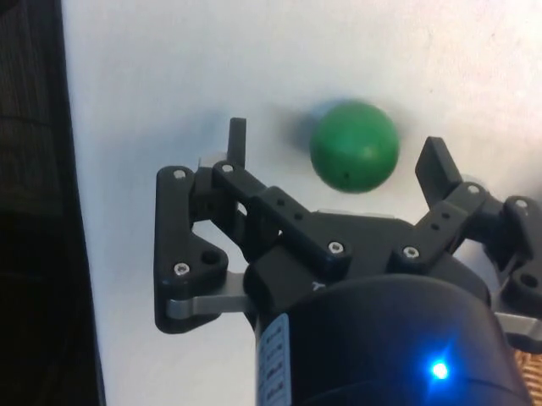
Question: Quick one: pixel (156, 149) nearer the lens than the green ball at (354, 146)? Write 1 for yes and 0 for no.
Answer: 0

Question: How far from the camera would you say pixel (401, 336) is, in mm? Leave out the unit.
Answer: 107

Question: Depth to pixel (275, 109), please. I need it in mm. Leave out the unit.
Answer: 266

